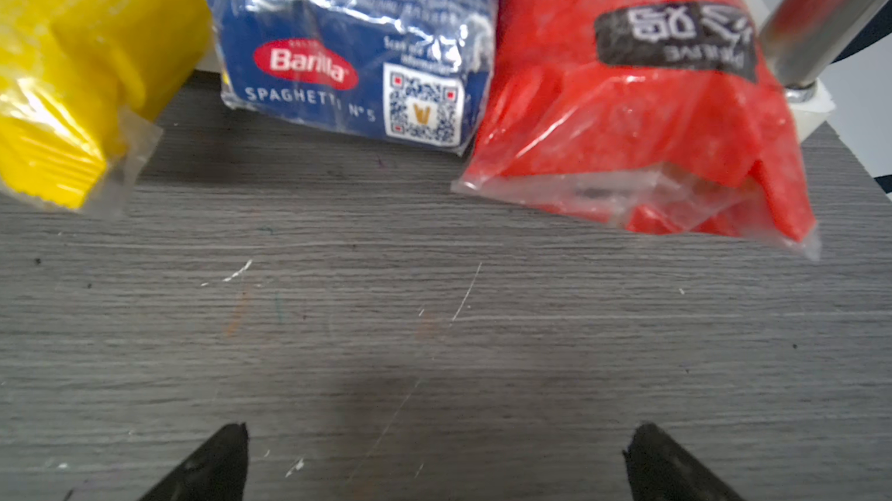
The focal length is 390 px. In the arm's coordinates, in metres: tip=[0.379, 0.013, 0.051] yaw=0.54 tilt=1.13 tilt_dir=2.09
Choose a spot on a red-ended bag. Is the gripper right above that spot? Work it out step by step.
Red-ended bag: at (636, 133)
Going straight down, the gripper lands at: (430, 468)
Error right in the picture ≈ 0.039 m
Error up in the picture ≈ 0.045 m
Picture right, in the arm's axes = (cos(yaw), sin(yaw)) = (cos(0.54), sin(0.54)) = (0.858, 0.514)
Picture up, in the arm's axes = (-sin(yaw), cos(yaw)) = (-0.514, 0.858)
Move = error right · picture right + error up · picture up = 0.039 · (0.858, 0.514) + 0.045 · (-0.514, 0.858) = (0.010, 0.059) m
New position = tip + move = (0.379, 0.013) + (0.010, 0.059) = (0.389, 0.072) m
Distance to move = √(0.010² + 0.059²) = 0.060 m
Lined up (within 0.02 m)? 0.060 ≥ 0.02, so no
